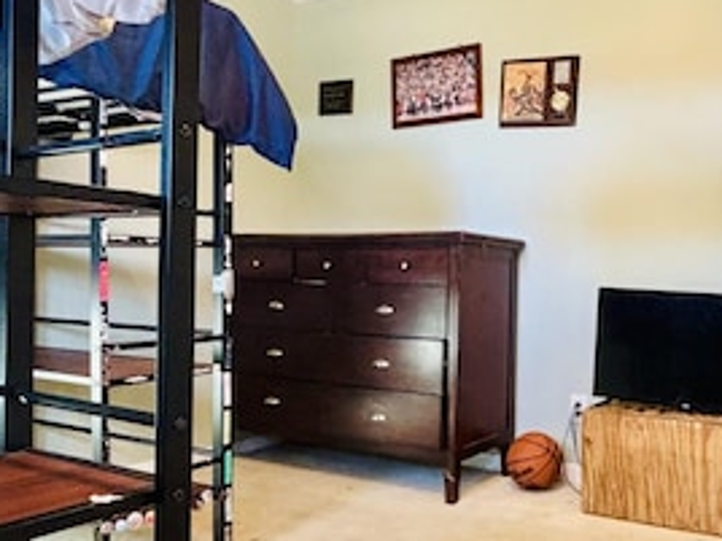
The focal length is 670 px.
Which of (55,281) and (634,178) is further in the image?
(55,281)

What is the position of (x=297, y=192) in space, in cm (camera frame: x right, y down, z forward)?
(-29, -43, 398)

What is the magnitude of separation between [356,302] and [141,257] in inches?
38.5

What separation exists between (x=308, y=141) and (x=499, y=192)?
1.27 metres

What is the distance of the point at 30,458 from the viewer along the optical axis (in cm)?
121

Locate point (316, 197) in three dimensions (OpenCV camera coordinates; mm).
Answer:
(-186, -402, 3940)

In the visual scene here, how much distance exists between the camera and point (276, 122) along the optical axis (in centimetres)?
232

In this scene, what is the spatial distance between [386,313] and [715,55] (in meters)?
1.75

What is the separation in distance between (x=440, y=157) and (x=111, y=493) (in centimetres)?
270

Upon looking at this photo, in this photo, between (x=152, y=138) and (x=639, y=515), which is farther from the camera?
(x=639, y=515)

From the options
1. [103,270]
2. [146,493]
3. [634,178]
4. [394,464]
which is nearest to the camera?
[146,493]

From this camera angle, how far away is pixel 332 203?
12.7 ft

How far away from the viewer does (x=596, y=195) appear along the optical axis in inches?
113

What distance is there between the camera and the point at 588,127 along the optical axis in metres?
2.90

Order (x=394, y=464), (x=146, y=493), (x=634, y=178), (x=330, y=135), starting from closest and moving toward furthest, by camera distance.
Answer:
1. (x=146, y=493)
2. (x=634, y=178)
3. (x=394, y=464)
4. (x=330, y=135)

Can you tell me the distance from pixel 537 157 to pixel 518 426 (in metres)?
1.27

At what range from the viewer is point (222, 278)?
7.26 feet

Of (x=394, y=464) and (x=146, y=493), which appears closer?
(x=146, y=493)

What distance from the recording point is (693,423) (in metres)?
2.20

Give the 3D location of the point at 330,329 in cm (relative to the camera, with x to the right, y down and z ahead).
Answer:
(-9, 26, 305)

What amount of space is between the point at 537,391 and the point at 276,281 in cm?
131

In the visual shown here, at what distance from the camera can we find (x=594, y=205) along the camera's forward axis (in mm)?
2868

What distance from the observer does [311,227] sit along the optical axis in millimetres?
3967
